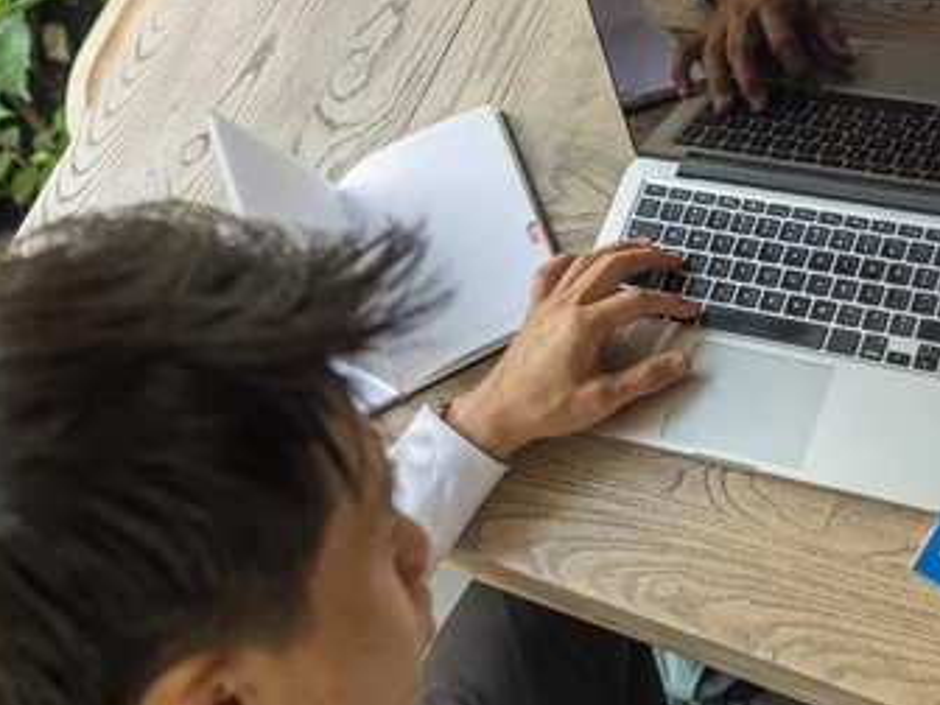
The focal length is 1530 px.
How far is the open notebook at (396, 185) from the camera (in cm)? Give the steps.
Edge pixels: (232, 210), (541, 210)
Real size ≈ 20.5 cm
Size in pixels = 541 - 232 = 309 px
Depth = focal length * real size / size in pixels = 1530 * 20.5 / 309 = 101.5 cm
